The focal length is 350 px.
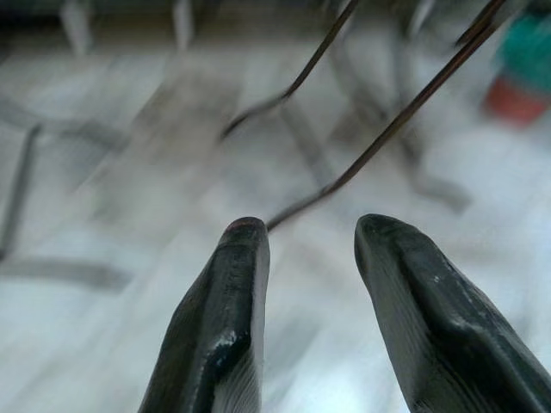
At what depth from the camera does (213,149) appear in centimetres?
95.7

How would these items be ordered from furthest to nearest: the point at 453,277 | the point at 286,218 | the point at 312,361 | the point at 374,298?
the point at 286,218, the point at 312,361, the point at 374,298, the point at 453,277

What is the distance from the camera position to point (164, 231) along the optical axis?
834 mm

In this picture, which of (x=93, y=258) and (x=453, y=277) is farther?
(x=93, y=258)

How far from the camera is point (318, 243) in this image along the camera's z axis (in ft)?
2.718

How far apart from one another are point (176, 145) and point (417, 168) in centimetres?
66.8

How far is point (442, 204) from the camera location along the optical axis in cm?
90.8

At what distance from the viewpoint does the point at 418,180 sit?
0.946 m

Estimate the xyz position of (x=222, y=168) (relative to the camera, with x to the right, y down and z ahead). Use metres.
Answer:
(-0.141, -0.091, 0.921)

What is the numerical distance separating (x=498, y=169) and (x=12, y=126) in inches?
53.83

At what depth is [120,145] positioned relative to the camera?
94.5 centimetres

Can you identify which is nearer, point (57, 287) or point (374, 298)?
point (374, 298)

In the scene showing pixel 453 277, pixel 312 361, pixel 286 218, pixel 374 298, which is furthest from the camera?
pixel 286 218

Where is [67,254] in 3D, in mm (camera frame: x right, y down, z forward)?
(-487, 120, 810)

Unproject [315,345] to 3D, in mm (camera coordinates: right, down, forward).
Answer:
(81, 294, 717)

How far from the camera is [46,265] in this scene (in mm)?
801

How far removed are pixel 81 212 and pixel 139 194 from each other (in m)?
0.144

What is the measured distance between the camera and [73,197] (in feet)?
2.834

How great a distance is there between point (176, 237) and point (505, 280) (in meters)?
0.785

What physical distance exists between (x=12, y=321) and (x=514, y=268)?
3.811 feet

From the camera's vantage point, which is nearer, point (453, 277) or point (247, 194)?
point (453, 277)

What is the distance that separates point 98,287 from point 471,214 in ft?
3.042

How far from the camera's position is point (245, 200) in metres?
0.871
